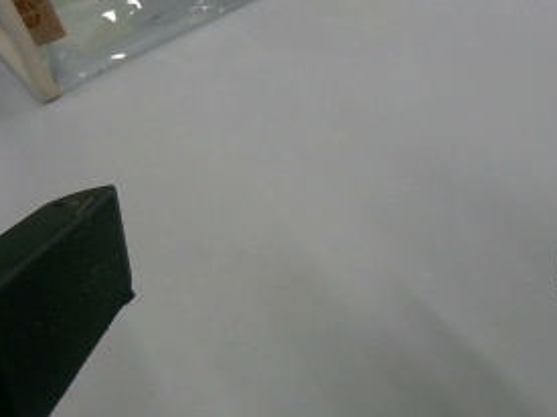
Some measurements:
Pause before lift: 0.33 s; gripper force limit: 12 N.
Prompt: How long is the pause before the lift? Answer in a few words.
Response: 0.33 s

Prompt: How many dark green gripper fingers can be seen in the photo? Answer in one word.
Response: One

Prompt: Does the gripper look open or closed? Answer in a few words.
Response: It looks open

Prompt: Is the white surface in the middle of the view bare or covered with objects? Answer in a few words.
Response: Bare

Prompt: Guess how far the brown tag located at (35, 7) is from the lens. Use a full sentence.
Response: From the lens, the brown tag located at (35, 7) is about 23.1 centimeters away.

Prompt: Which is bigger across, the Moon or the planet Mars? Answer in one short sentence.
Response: Mars is bigger across than the Moon.

